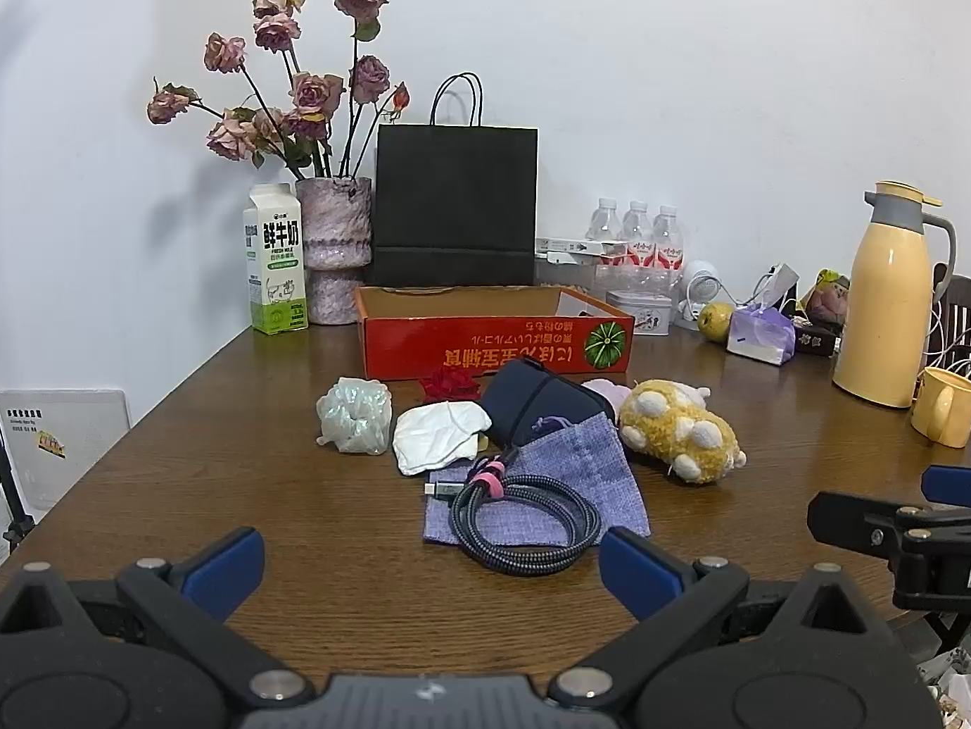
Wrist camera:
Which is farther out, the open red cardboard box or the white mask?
the open red cardboard box

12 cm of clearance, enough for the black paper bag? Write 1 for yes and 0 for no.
0

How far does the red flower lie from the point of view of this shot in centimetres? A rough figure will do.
49 cm

